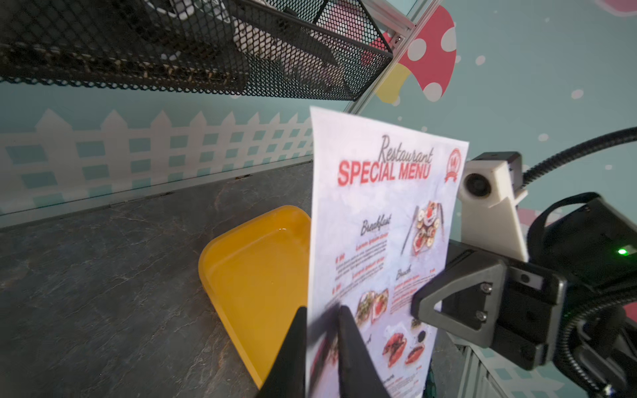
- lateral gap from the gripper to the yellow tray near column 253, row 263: left by 5.5in
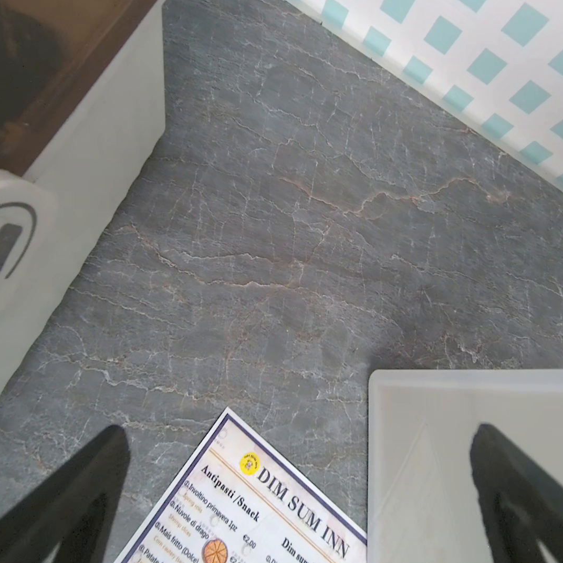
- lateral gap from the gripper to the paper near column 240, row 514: left by 1.4in
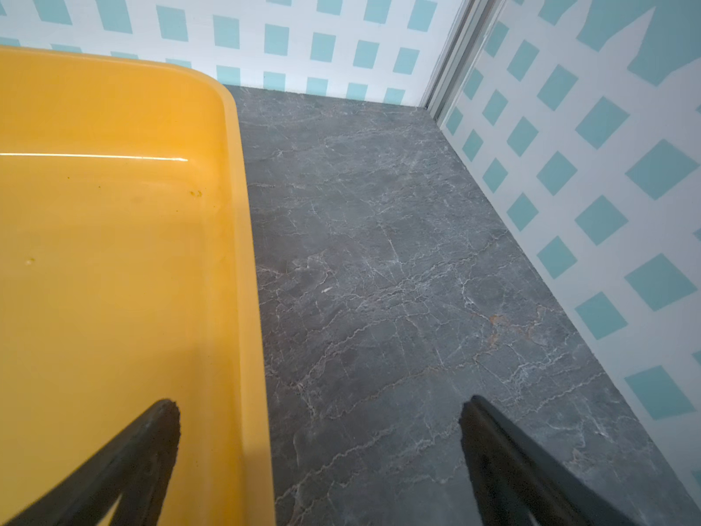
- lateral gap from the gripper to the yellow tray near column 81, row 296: left by 5.4in
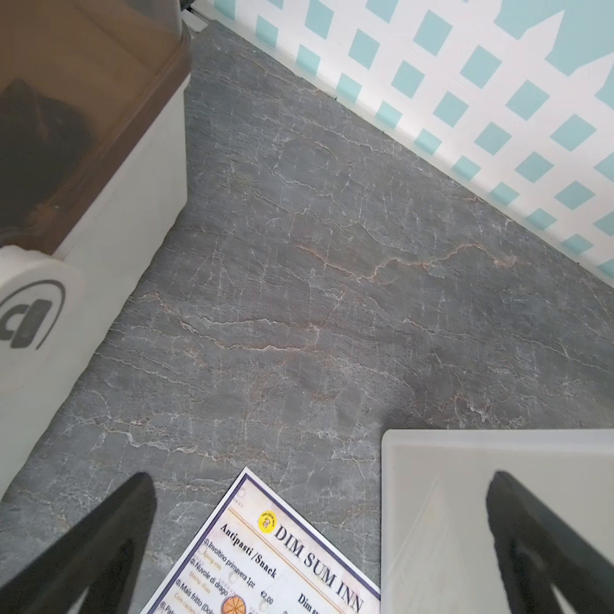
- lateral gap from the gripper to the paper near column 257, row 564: left by 1.6in
